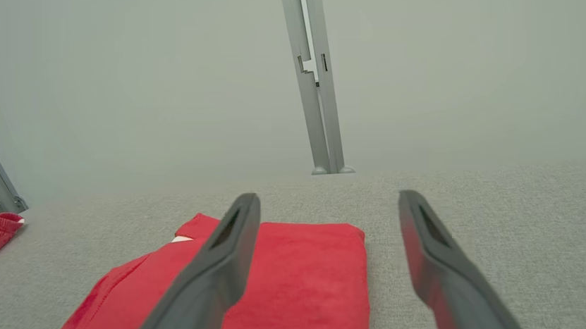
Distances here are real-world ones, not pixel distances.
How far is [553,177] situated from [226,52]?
666mm

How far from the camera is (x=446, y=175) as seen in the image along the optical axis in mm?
430

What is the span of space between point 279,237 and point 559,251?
0.234 m

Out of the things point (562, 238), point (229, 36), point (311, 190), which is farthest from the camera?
point (229, 36)

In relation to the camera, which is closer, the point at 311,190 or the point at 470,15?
the point at 311,190

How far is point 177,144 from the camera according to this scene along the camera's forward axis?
3.050ft

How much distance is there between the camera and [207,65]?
0.819 meters

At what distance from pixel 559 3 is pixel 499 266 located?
1.883 ft

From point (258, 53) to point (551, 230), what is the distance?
647mm

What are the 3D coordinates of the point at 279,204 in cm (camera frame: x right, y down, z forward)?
(-1.6, 5.1, 43.7)

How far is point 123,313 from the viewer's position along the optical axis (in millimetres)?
256

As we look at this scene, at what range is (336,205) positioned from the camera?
0.406 meters

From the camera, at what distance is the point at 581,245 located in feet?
0.891

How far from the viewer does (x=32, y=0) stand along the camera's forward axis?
0.861 meters

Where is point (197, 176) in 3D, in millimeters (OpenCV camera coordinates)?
(-256, 34, 958)

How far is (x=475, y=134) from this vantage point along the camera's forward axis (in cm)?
71.5

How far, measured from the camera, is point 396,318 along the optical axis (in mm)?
245

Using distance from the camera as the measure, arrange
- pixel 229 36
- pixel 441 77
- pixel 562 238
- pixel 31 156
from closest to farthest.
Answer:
1. pixel 562 238
2. pixel 441 77
3. pixel 229 36
4. pixel 31 156

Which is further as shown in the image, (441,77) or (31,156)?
(31,156)

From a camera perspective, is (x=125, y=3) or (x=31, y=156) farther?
(x=31, y=156)

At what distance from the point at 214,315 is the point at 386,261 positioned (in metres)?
0.252

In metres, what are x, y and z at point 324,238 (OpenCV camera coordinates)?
(0.027, 0.063, 0.292)

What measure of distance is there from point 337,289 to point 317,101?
592mm
